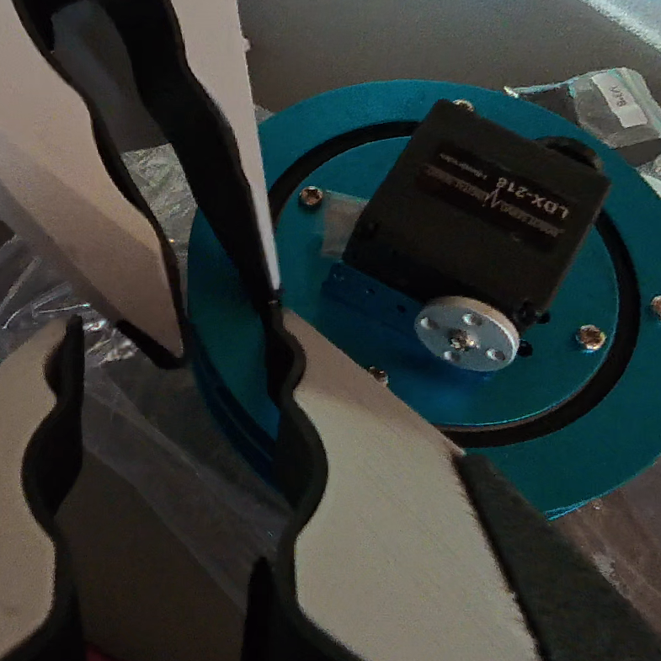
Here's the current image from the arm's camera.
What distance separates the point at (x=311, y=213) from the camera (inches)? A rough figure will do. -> 7 inches
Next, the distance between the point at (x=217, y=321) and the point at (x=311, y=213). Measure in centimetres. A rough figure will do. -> 4 centimetres
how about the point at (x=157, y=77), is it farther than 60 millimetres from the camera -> yes
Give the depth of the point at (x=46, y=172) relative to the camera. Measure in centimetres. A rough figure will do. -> 11 centimetres
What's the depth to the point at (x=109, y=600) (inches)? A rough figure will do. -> 7 inches
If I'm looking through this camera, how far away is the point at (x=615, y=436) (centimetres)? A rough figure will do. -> 16 centimetres
